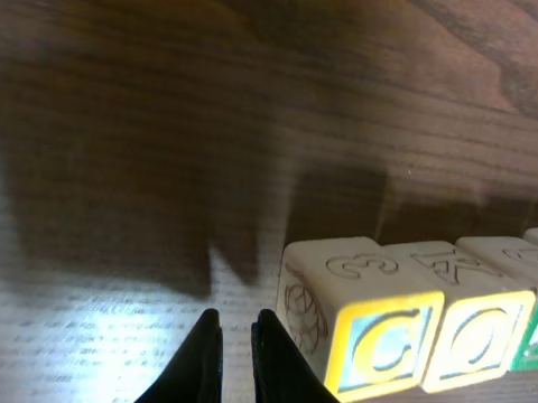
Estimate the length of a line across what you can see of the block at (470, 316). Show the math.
Physical size ≈ 3.9 cm
Edges: (452, 246), (488, 379)
Size in pixels = √((488 - 452)² + (379 - 246)²) = 138 px
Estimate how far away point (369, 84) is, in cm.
9.5
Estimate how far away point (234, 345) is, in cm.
11.3
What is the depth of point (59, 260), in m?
0.088
